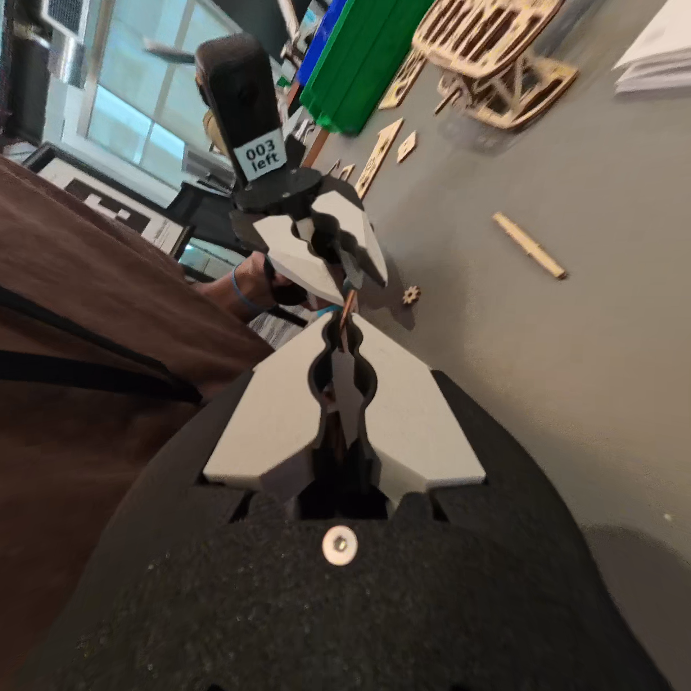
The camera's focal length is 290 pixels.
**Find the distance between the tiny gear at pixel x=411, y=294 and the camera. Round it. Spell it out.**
twenty-two centimetres

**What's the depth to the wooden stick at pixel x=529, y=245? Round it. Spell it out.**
fifteen centimetres

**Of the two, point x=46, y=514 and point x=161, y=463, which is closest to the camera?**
point x=161, y=463

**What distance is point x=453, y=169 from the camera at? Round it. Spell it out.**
twenty-three centimetres

